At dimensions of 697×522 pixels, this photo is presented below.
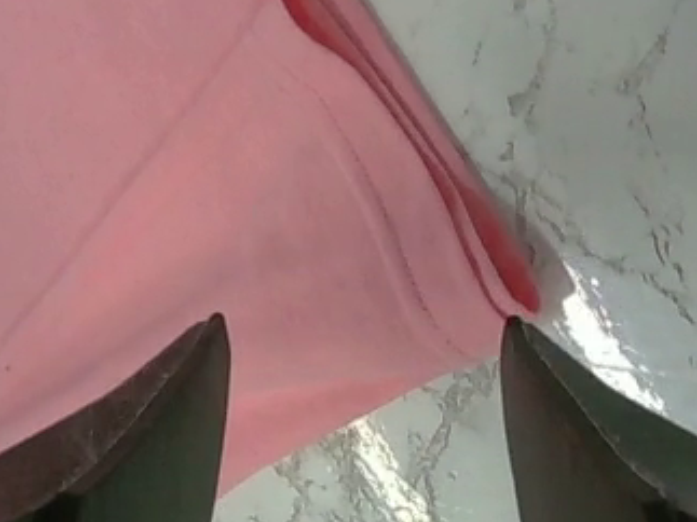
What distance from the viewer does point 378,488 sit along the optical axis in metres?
0.249

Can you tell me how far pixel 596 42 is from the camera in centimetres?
19.0

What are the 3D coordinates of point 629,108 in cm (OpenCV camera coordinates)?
(6.4, -3.5, 18.8)

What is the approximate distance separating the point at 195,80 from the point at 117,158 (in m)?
0.045

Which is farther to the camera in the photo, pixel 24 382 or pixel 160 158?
pixel 24 382

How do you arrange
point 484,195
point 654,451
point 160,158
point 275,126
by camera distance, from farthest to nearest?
point 160,158
point 275,126
point 484,195
point 654,451

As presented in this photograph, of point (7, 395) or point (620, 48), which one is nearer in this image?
point (620, 48)

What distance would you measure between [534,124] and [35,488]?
0.153 metres

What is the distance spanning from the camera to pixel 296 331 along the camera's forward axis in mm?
255

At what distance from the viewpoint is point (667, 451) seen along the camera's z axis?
8.8 centimetres

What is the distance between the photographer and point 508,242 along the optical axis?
211 mm

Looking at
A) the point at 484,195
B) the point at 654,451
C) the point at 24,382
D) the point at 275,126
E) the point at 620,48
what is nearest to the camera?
the point at 654,451

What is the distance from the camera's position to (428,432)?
0.236 metres

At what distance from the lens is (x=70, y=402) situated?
0.325 m

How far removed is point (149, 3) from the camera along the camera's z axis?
0.870ft

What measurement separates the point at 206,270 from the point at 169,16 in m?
0.081

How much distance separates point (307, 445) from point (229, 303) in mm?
50

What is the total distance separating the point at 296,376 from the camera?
25.9cm

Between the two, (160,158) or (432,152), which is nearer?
(432,152)

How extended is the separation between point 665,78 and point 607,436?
0.116 meters

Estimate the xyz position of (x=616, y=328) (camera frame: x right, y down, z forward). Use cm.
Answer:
(6.4, 1.6, 20.0)

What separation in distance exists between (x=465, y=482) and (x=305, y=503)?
0.059m

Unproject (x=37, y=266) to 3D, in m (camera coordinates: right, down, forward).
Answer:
(-0.117, 0.002, 0.322)
